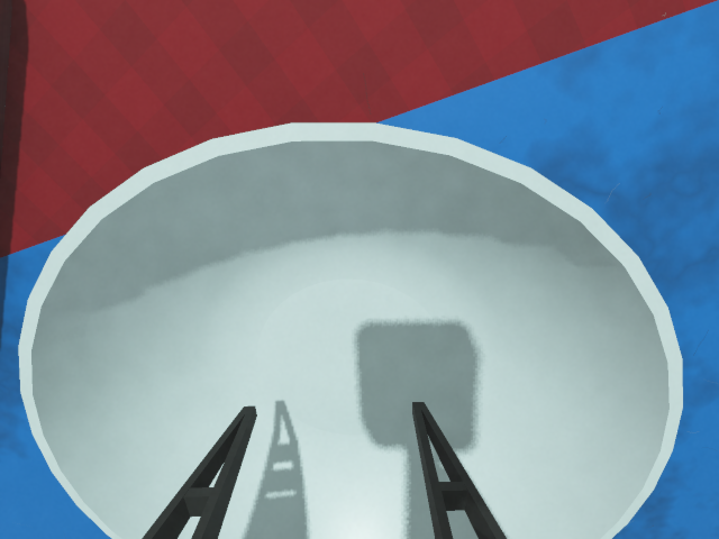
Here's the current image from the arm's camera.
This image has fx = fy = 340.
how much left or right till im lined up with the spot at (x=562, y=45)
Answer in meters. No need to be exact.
0.06 meters right
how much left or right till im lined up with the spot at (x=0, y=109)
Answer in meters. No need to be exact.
0.10 meters left
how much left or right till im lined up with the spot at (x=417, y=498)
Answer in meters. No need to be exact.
0.03 meters right
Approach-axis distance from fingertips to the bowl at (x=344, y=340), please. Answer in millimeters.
21 millimeters
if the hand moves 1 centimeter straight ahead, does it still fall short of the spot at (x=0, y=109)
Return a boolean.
true
